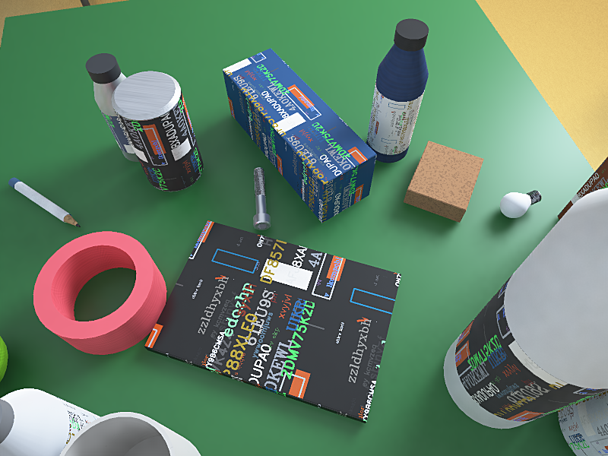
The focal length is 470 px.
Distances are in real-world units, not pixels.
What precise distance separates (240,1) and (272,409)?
602 mm

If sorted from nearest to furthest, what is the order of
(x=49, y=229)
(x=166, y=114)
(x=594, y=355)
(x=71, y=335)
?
(x=594, y=355), (x=71, y=335), (x=166, y=114), (x=49, y=229)

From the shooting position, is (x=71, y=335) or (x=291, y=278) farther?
(x=291, y=278)

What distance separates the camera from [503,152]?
561 millimetres

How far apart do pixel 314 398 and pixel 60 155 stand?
41.6 centimetres

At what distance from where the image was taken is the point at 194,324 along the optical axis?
0.442 m

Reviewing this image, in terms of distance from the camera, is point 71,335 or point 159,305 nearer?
point 71,335

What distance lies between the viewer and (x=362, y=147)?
0.473m

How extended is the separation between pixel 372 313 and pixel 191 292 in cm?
17.8

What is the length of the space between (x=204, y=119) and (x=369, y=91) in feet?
0.717

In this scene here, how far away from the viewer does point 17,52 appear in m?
0.664

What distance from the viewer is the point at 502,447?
39.5 cm

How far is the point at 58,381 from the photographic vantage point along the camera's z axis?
0.426 meters

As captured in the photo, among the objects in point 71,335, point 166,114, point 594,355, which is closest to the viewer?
point 594,355

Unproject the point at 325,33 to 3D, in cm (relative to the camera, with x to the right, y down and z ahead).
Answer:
(3.2, -28.4, 68.0)

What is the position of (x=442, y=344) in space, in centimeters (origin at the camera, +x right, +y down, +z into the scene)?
(13.1, 11.0, 44.1)

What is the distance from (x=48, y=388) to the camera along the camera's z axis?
0.423 m

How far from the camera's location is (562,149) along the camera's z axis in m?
0.563

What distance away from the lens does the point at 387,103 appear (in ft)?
1.571

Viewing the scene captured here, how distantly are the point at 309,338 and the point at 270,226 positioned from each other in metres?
0.131

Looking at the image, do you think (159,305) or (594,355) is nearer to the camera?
(594,355)

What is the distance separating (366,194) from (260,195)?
0.390 feet

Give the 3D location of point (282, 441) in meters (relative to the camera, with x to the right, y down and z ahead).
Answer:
(-0.019, 0.183, 0.398)
